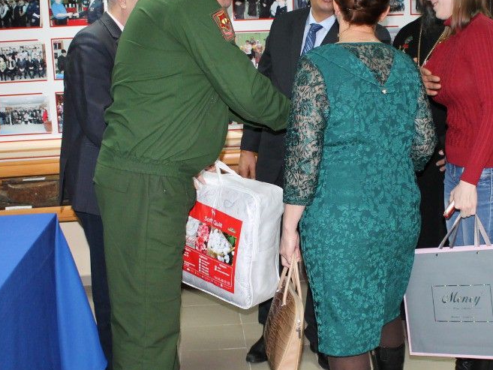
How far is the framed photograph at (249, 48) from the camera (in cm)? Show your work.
Opposite edges: (254, 31), (254, 65)
Physical size ≈ 19.3 cm
Apparent size = 65 - 31 = 34 px
Focal length ≈ 750 px
Depth = focal length × physical size / apparent size = 750 × 19.3 / 34 = 425.7 cm
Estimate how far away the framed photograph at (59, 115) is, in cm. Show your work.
Opposite edges: (58, 92), (60, 133)
Physical size ≈ 23.6 cm
Apparent size = √((60 - 58)² + (133 - 92)²) = 41 px
Depth = focal length × physical size / apparent size = 750 × 23.6 / 41 = 431.7 cm
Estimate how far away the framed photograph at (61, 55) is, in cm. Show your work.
Opposite edges: (61, 38), (61, 80)
Physical size ≈ 23.1 cm
Apparent size = 80 - 38 = 42 px
Depth = focal length × physical size / apparent size = 750 × 23.1 / 42 = 412.5 cm
